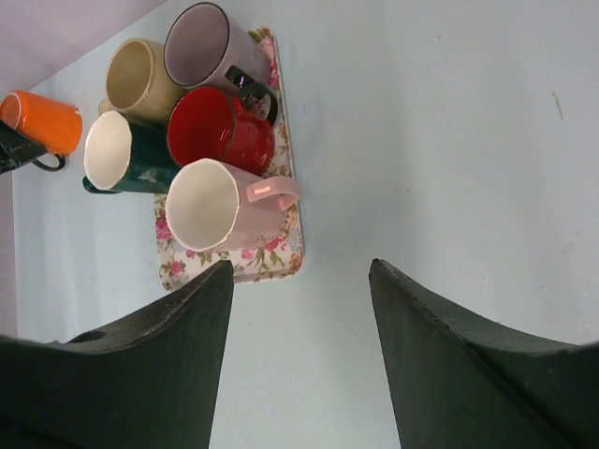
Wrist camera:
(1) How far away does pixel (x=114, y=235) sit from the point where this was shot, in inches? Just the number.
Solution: 21.6
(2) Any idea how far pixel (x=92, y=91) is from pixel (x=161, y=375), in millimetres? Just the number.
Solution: 659
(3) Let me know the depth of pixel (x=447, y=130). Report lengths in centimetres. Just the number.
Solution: 33.9
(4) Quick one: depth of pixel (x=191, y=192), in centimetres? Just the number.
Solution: 35.2
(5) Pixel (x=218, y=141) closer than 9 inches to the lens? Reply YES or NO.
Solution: NO.
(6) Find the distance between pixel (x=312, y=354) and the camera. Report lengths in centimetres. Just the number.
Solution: 39.0
